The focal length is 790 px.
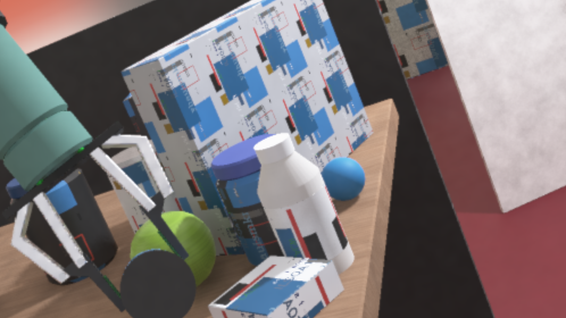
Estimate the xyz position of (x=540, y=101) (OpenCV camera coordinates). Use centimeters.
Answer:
(68.9, -15.6, 220.6)

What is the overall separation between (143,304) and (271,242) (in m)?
0.23

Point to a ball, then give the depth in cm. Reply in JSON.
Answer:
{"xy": [343, 178], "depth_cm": 76.4}

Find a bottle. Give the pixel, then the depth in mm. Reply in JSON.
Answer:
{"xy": [299, 204], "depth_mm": 623}

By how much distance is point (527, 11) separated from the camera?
84.48 inches

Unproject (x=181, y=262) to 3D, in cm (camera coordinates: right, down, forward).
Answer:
(-6.1, 6.2, 47.1)

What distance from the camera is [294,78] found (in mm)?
857

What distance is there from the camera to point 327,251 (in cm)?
63.7

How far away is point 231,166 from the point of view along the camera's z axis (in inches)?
26.40

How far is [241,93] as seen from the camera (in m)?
0.79

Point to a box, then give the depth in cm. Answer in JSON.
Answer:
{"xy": [248, 95], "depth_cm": 79.2}

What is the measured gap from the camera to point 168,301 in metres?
0.47

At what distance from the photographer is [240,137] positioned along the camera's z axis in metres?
0.78

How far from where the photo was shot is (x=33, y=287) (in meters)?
0.90
